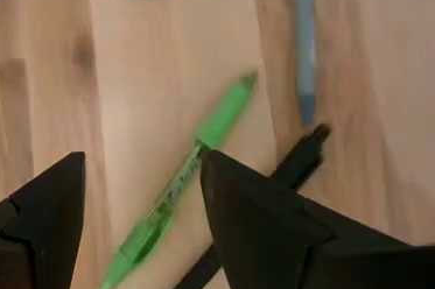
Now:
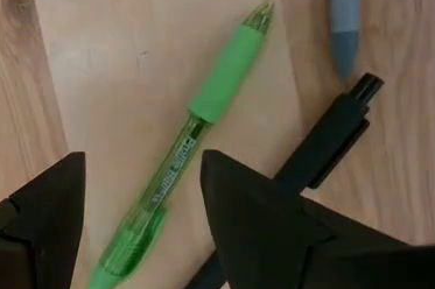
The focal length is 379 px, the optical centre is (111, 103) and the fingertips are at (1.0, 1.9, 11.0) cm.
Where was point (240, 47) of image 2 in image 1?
[233, 97]
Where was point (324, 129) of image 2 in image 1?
[291, 161]
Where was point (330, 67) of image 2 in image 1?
[297, 119]
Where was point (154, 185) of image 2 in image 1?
[166, 191]
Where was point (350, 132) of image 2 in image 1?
[310, 163]
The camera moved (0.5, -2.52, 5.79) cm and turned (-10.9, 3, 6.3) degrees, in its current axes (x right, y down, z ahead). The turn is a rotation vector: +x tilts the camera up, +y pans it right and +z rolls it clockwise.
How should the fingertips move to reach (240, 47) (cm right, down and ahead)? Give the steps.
Match in image 1: (233, 97)
Lens distortion: small
Without the rotation = (233, 97) rotated by (10.9, -3, -6.3) degrees = (209, 12)
Shift in y = 12 - 47 = -35 px
Pixels from centre = 12 - 103 = -91 px
Depth = (focal length * move down - pixels from centre * move ahead) / shift = (379 * (-2.52) - (-91) * 5.79) / (-35) = (-955.08 - (-526.89)) / (-35) = -428.19 / (-35) = 12.2 cm
Right of the camera = (x - centre x) * depth / focal length = (240 - 111) * 12.2 / 379 = 4.2 cm
Down from the camera = (y - centre y) * depth / focal length = (47 - 103) * 12.2 / 379 = -1.8 cm
Offset = (right, down, depth) - fingertips = (4.2, -1.8, 12.2) - (1.0, 1.9, 11.0) = (3.2, -3.7, 1.2) cm
Between the fingers? no
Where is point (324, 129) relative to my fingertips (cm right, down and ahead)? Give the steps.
Match in image 1: (291, 161)
Lens distortion: small
Without the rotation = (291, 161) rotated by (10.9, -3, -6.3) degrees = (267, 70)
Shift in y = 70 - 129 = -59 px
Pixels from centre = 70 - 103 = -33 px
Depth = (focal length * move down - pixels from centre * move ahead) / shift = (379 * (-2.52) - (-33) * 5.79) / (-59) = (-955.08 - (-191.07)) / (-59) = -764.01 / (-59) = 12.9 cm
Right of the camera = (x - centre x) * depth / focal length = (324 - 111) * 12.9 / 379 = 7.2 cm
Down from the camera = (y - centre y) * depth / focal length = (129 - 103) * 12.9 / 379 = 0.9 cm
Offset = (right, down, depth) - fingertips = (7.2, 0.9, 12.9) - (1.0, 1.9, 11.0) = (6.2, -1.0, 1.9) cm
Between the fingers? no
